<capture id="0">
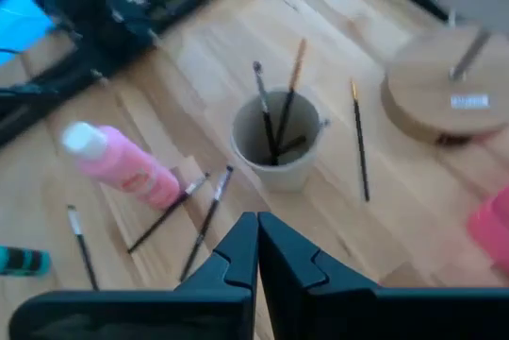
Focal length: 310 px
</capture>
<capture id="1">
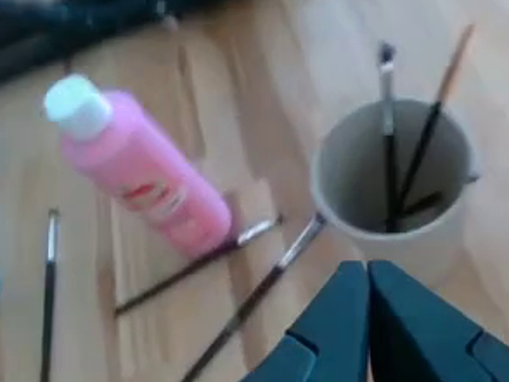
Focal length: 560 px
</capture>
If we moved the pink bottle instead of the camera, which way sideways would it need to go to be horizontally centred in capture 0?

right

